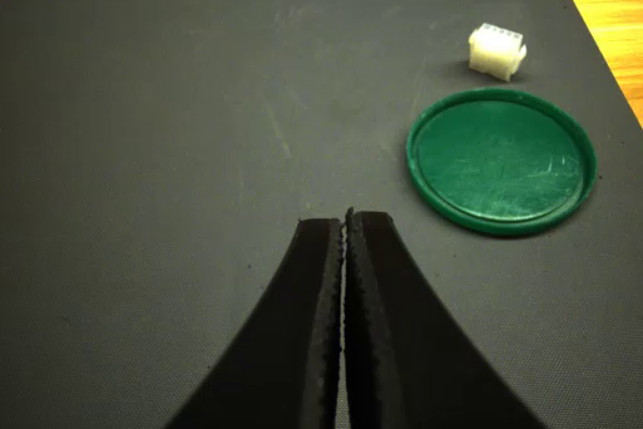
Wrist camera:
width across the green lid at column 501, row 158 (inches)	3
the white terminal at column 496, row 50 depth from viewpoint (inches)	15
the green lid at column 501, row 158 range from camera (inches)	13
